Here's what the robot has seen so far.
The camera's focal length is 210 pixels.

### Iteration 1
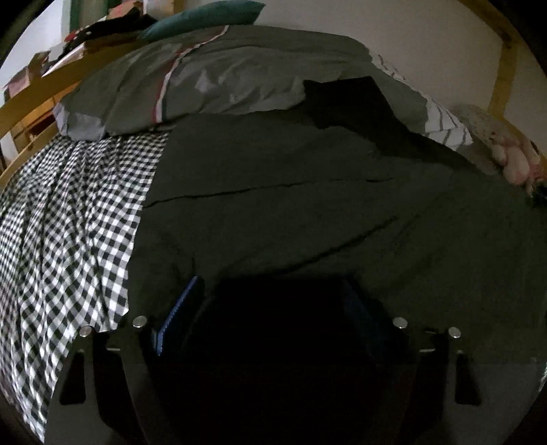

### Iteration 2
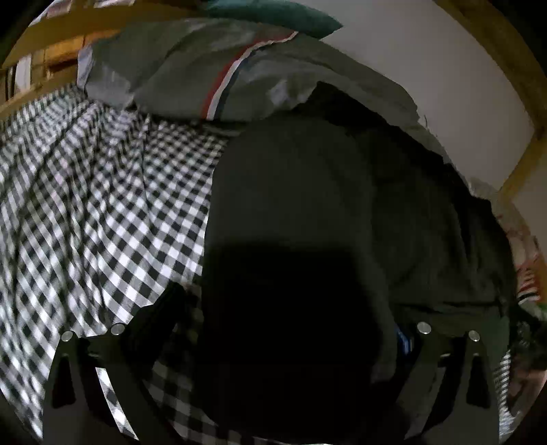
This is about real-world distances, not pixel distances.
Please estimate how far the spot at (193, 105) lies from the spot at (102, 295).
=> about 240 millimeters
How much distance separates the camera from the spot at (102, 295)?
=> about 98 millimeters
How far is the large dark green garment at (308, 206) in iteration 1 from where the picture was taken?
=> about 151 millimeters
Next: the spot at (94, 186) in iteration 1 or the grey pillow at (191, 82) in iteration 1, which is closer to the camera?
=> the spot at (94, 186) in iteration 1
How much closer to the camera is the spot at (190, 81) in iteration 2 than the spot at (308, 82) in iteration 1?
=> 47 millimeters
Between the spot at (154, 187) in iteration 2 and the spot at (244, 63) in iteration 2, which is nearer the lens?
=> the spot at (154, 187) in iteration 2
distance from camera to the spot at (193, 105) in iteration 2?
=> about 227 millimeters
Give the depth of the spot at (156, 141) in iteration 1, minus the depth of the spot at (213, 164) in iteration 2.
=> 63 millimeters
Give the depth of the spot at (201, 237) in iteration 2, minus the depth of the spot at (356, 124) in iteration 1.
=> -60 millimeters
